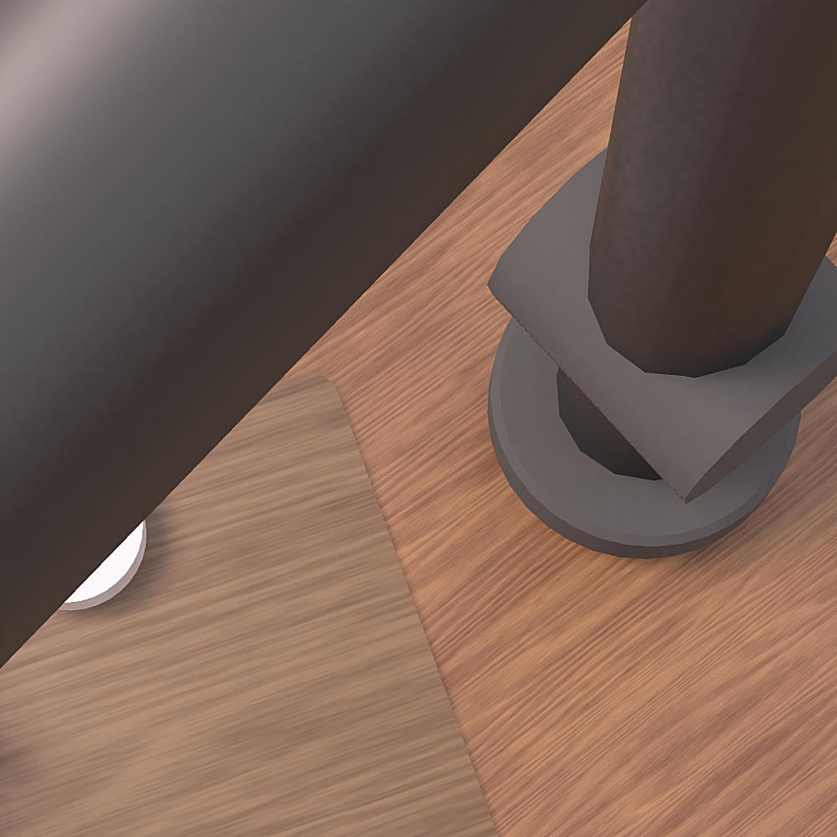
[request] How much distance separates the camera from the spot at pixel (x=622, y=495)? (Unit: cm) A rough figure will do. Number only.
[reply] 105
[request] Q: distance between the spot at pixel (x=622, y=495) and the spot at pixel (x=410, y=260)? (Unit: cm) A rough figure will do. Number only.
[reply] 16
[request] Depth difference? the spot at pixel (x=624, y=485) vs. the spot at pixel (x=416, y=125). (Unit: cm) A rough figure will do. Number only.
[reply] 70
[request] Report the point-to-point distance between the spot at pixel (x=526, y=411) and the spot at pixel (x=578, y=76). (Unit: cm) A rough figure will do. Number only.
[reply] 19
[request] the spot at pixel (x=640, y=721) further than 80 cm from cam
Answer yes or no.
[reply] yes
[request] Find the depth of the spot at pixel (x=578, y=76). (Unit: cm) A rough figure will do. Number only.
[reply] 114
